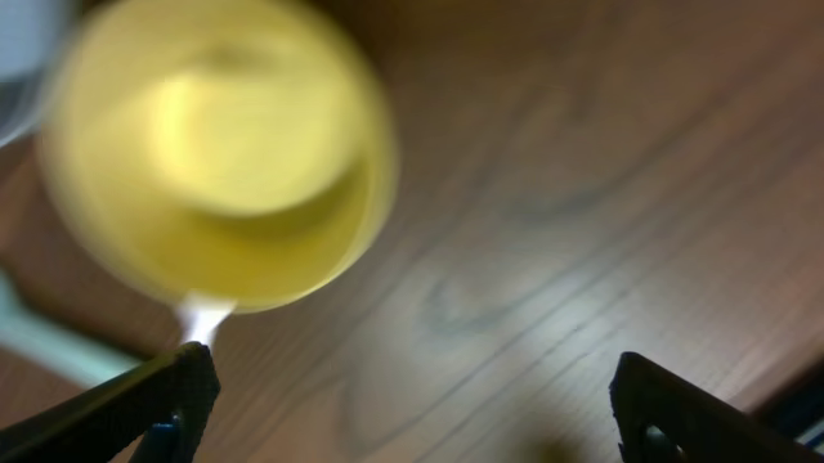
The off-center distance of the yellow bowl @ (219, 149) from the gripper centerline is 9 centimetres left.
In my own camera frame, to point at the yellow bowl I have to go up.
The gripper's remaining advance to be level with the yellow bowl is 12 centimetres.
